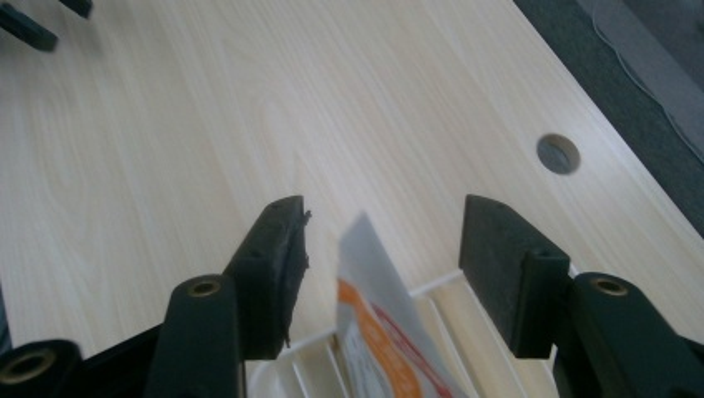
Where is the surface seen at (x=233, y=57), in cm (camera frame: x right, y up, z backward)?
(-12.5, 15.0, -38.2)

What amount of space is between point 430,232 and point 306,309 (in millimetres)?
130

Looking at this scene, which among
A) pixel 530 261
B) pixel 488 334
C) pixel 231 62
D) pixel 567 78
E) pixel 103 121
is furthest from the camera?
pixel 567 78

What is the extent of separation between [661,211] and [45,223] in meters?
0.579

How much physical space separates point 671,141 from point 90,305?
148.7cm

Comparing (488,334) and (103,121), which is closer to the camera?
(488,334)

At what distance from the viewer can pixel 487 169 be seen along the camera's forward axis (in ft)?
1.186

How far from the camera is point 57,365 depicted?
0.053 meters

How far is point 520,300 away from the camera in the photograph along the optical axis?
0.237 ft

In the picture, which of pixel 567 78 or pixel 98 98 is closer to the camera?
pixel 98 98

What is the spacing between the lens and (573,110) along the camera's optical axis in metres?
0.397

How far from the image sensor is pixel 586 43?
1228mm

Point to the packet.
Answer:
(391, 330)

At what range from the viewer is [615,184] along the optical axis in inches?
14.54

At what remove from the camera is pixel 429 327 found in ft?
0.998

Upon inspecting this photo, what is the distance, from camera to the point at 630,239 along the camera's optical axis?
0.349 m

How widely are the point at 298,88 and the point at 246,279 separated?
0.334 meters

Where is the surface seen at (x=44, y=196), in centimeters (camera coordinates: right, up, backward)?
(-26.9, 0.2, -31.3)
